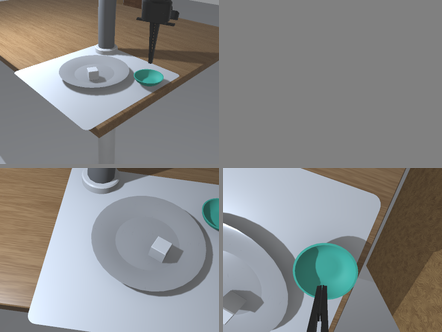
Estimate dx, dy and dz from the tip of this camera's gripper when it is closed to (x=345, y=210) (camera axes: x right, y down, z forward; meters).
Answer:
(0.029, -0.095, 0.033)

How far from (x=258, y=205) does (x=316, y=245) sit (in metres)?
0.095

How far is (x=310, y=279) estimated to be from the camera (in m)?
0.198

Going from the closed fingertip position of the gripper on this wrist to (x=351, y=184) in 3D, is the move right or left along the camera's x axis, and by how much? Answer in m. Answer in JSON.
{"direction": "right", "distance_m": 0.035}

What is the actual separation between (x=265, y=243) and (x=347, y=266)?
0.127m

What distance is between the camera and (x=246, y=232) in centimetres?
18.1

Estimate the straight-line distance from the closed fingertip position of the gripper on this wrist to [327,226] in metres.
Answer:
0.086

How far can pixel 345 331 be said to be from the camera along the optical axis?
121.0 centimetres

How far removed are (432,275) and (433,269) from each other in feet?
0.070

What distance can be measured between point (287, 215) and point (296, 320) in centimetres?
19.6

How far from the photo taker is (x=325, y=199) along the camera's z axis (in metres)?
0.164

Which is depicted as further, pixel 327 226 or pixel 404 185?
pixel 404 185

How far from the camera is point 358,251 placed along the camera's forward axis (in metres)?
0.190

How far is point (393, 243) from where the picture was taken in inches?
26.72

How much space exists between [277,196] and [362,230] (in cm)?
12.3

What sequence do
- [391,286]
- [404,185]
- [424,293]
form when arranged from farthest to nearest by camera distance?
[404,185] → [391,286] → [424,293]

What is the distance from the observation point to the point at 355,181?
157 mm

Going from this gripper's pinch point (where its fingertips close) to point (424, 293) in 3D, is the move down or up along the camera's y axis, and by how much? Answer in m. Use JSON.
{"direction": "down", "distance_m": 0.101}

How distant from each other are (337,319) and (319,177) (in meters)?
0.242

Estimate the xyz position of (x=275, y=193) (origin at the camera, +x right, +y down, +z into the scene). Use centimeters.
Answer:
(-7.4, -7.3, 16.2)

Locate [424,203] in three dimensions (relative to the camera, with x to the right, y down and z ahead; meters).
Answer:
(0.391, -0.199, 0.531)

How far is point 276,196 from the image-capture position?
16.3 centimetres

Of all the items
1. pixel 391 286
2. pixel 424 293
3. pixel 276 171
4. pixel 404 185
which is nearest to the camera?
pixel 276 171

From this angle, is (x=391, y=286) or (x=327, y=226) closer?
(x=327, y=226)

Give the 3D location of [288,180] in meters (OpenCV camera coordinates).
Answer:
(-0.055, -0.087, 0.157)

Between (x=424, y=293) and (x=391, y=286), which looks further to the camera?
(x=391, y=286)

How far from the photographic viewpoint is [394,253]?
0.642 metres
